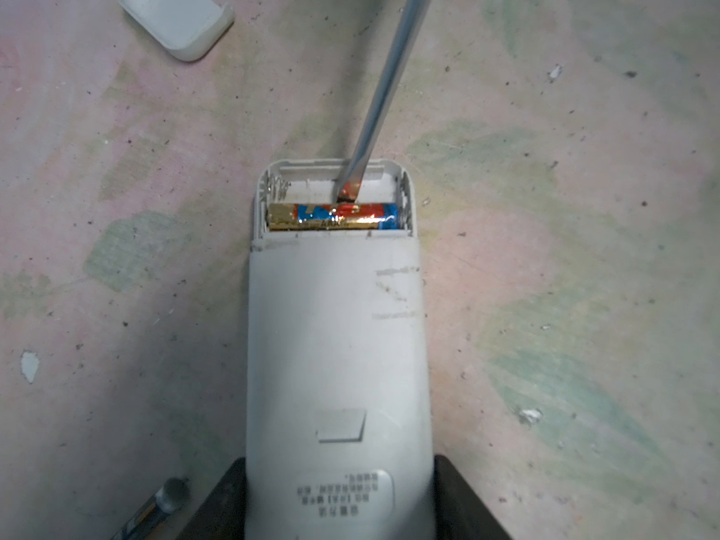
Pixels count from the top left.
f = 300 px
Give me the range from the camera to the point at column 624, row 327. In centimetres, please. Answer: 10.0
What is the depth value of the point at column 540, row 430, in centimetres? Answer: 9.6
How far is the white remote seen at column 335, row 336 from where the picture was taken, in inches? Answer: 3.4
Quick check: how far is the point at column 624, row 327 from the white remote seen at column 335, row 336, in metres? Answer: 0.091
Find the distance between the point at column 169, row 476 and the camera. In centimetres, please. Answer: 10.3
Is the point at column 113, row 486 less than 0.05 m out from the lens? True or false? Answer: False
